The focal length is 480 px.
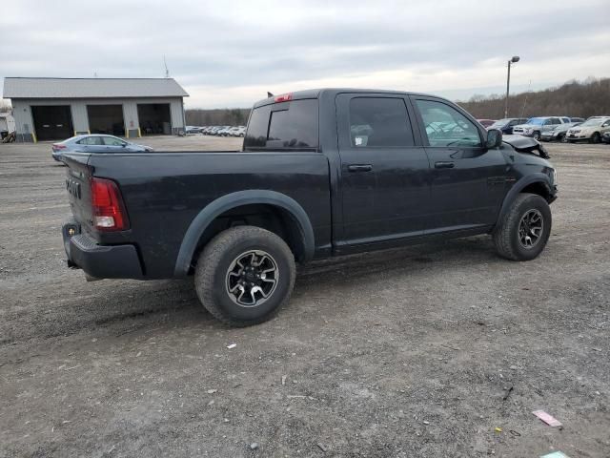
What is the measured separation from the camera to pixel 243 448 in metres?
2.58

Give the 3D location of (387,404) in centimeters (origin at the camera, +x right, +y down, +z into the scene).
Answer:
(50, 107, 295)

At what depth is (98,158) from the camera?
134 inches

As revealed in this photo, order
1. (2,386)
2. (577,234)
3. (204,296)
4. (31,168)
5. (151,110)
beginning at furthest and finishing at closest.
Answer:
(151,110) > (31,168) > (577,234) > (204,296) > (2,386)

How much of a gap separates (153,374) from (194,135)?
68.0 m

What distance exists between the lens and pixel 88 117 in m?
51.3

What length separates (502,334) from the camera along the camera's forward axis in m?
3.86

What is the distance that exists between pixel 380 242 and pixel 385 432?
230cm

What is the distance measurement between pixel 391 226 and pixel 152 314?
2.40 m

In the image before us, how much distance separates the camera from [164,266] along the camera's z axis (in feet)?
12.2

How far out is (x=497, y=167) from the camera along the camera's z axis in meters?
5.38

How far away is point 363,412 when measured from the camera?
2.87 metres

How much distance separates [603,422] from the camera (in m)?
2.75

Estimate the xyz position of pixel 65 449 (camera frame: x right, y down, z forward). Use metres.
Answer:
(-1.29, 1.19, 2.60)

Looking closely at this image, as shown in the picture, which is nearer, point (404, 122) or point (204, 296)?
point (204, 296)

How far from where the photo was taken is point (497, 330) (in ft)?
12.9

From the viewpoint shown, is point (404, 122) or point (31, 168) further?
point (31, 168)

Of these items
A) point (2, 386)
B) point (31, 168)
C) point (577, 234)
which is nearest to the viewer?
point (2, 386)

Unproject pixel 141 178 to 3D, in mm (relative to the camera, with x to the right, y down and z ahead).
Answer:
(-1186, -363, 3504)

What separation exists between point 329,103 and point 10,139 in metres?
51.5

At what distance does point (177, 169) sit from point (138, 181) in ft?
0.98

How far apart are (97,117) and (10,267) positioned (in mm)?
56225

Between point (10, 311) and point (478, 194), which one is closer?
point (10, 311)
